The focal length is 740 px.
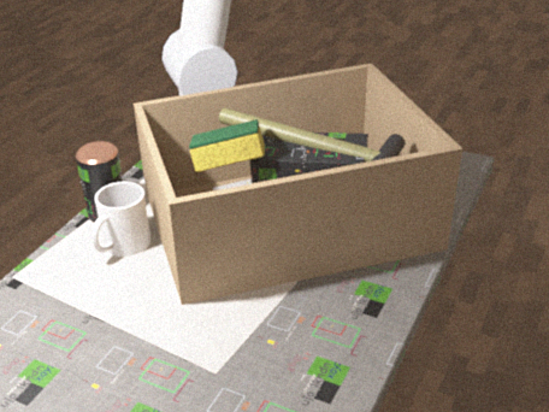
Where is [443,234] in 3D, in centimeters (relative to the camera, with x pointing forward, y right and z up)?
(109.2, 24.2, -4.1)

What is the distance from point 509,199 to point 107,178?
182.7 centimetres

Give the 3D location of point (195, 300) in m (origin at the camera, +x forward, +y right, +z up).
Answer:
(1.019, -0.110, -0.132)

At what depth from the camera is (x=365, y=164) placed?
0.988 meters

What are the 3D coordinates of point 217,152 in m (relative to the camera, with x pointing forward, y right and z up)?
(1.060, -0.082, 0.077)

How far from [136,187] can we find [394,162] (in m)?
0.386

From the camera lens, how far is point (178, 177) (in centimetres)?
124.4

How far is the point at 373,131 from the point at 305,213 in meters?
0.329

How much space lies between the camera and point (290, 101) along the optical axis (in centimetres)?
123.2

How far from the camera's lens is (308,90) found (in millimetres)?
1231

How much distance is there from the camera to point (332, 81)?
1236 mm

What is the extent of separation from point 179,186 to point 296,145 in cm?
24.3

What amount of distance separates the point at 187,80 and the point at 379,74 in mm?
320

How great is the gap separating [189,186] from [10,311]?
1.262 feet

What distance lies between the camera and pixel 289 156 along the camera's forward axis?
1.092 meters

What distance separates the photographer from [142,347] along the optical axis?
0.949m

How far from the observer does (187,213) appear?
936mm

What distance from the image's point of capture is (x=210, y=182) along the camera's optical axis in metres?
1.268
